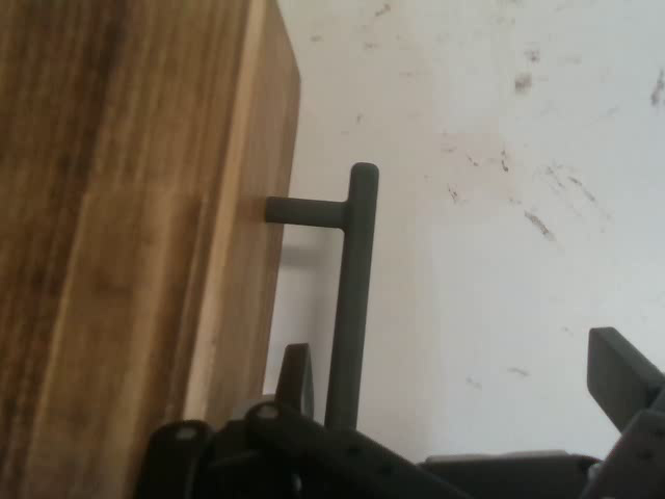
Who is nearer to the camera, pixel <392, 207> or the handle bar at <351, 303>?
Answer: handle bar at <351, 303>
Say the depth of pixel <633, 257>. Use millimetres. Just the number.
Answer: 360
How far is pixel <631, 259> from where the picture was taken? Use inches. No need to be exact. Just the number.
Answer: 14
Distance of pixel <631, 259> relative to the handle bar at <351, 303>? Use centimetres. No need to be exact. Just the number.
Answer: 17
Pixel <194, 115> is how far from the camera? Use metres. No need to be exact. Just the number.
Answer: 0.26
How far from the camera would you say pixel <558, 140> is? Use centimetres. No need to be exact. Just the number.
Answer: 38
